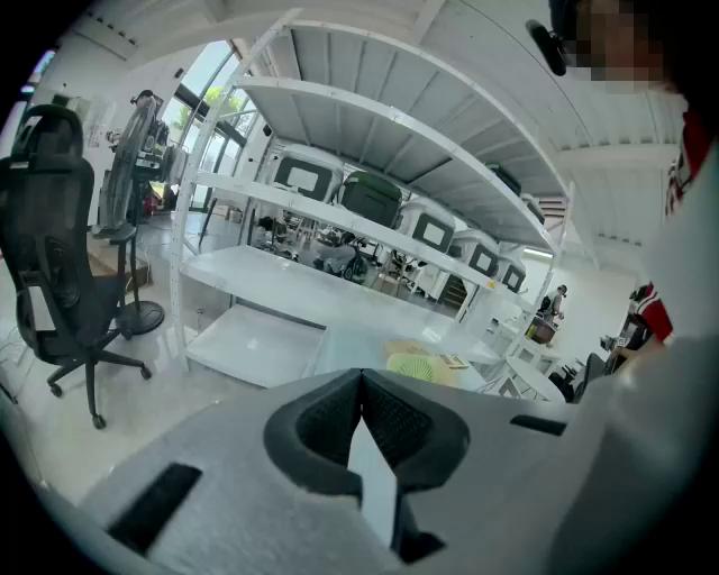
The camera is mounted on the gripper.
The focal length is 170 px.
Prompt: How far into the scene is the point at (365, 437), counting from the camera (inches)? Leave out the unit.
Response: 10.0

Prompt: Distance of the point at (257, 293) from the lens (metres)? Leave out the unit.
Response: 0.594

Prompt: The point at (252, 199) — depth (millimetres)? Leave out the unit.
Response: 969

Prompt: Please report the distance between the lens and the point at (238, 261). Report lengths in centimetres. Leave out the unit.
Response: 78.1

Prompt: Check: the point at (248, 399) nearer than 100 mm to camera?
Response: Yes

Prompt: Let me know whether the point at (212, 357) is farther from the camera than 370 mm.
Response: Yes

